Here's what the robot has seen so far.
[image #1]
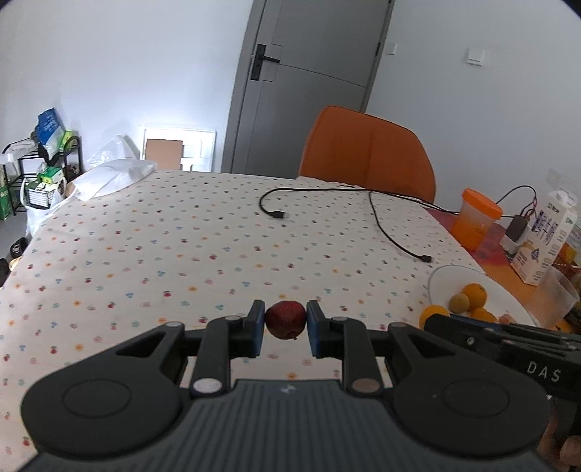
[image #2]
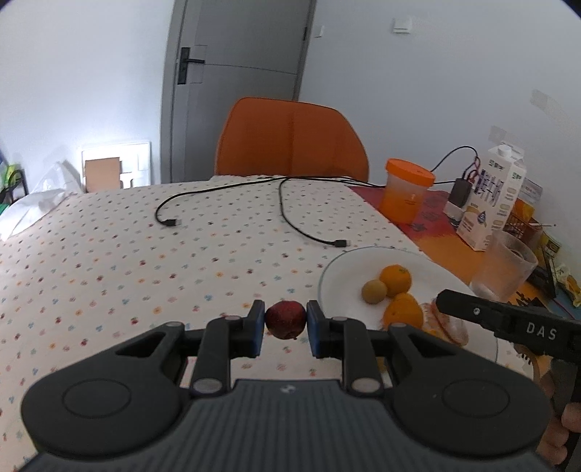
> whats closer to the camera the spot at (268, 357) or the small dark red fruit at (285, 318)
the small dark red fruit at (285, 318)
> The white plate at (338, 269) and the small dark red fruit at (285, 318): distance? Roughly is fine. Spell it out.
fifteen centimetres
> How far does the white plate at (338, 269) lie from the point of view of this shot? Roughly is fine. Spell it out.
twenty-eight centimetres
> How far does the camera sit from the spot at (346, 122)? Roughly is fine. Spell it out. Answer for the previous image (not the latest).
seventy-two centimetres
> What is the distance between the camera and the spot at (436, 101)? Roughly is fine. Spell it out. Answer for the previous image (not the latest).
one hundred five centimetres
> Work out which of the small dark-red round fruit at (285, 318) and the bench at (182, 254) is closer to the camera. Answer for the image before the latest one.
the small dark-red round fruit
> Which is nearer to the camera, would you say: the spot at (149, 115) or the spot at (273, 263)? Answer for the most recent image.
the spot at (273, 263)
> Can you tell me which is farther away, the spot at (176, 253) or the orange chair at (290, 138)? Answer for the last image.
the orange chair at (290, 138)
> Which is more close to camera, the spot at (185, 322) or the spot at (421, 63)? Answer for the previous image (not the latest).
the spot at (185, 322)
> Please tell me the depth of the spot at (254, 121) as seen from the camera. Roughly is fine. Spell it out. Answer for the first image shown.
one hundred fifty-five centimetres
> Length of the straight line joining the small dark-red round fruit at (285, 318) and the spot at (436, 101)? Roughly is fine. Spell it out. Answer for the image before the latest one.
one hundred thirty-seven centimetres
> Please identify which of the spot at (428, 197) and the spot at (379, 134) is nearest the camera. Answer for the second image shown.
the spot at (428, 197)
